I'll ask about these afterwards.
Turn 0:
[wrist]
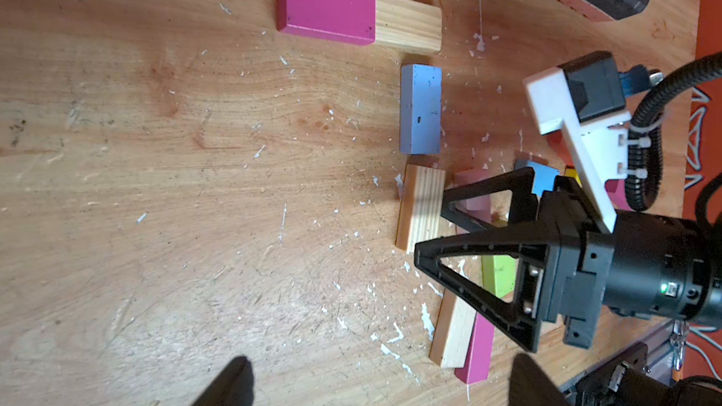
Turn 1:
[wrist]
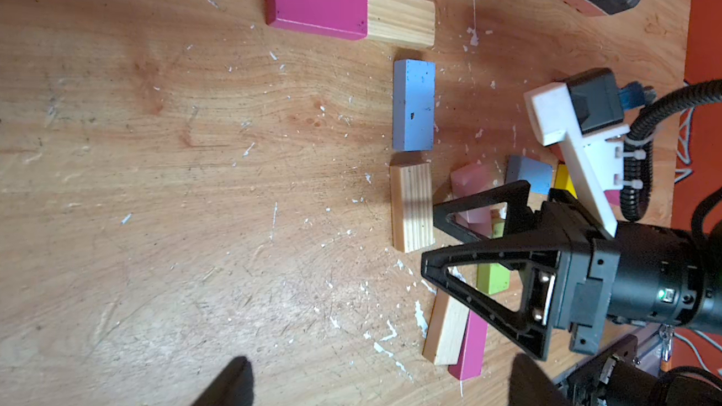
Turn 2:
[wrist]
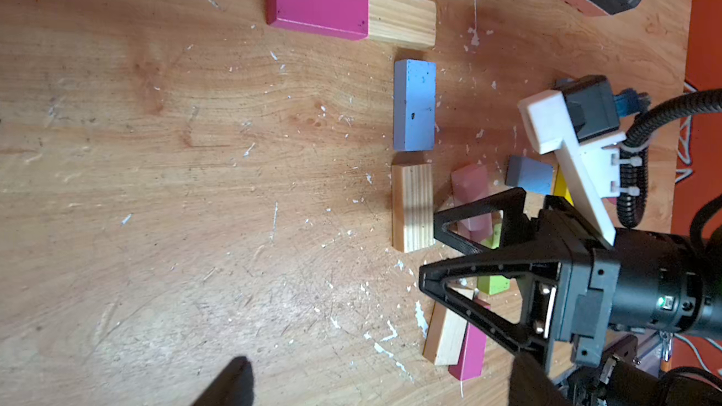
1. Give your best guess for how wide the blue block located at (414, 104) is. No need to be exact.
3 cm
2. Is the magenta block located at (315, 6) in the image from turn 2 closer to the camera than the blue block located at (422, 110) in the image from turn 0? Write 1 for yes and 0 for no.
1
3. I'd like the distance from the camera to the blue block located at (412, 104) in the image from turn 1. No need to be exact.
26 cm
